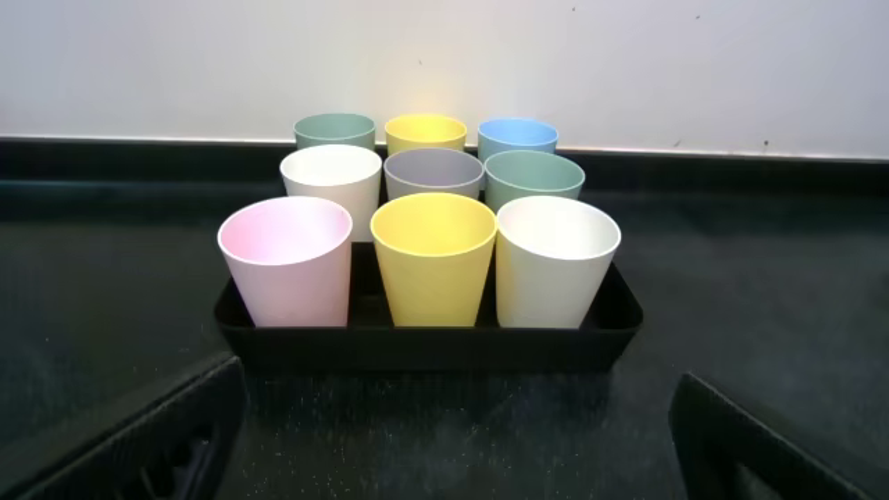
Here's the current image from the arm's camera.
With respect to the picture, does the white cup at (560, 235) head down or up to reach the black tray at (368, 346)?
Down
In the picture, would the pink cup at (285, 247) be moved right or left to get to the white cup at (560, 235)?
Right
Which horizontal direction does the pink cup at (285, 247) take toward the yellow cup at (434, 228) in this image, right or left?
Right
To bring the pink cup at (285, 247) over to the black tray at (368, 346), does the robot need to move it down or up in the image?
Down
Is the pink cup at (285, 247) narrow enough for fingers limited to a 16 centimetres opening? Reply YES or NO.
YES
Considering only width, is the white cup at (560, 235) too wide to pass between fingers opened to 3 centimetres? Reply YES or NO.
YES
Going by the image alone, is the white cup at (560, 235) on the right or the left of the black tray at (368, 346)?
Right
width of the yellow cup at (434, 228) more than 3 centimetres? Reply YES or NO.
YES
